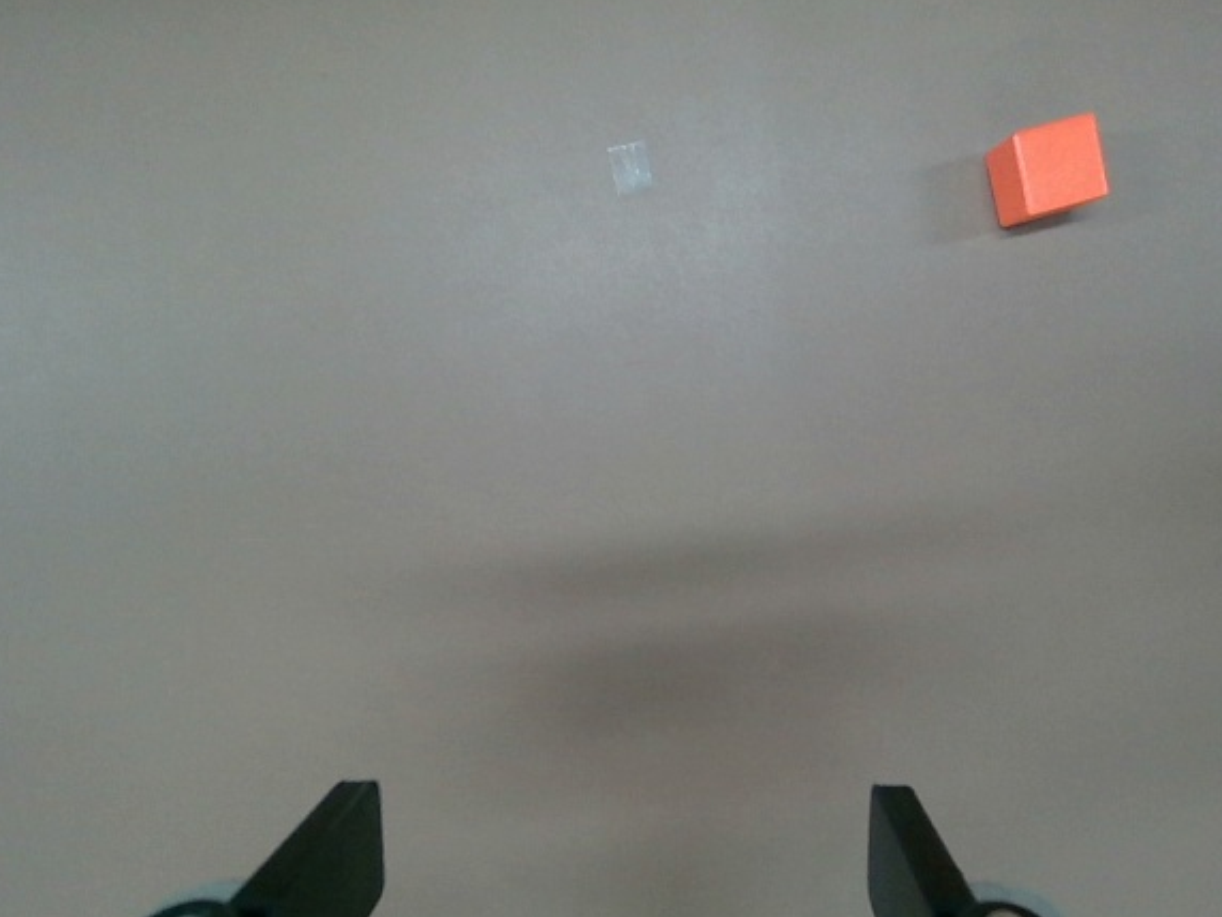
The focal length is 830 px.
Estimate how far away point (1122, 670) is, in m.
0.582
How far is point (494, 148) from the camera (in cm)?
53.6
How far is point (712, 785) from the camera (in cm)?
59.7
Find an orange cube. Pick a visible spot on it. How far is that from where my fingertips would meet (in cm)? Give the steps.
Where the fingertips would meet: pixel (629, 801), depth ≈ 16.4 cm
Orange cube: pixel (1047, 169), depth ≈ 49.4 cm
Forward = object depth − fingertip depth = 49.4 − 16.4 = 33.0 cm
Right of the fingertips ≈ 23.0 cm
Down from the fingertips ≈ -25.4 cm
Distance = √(forward² + right² + down²) = √(33.0² + 23.0² + (-25.4)²) = 47.6 cm
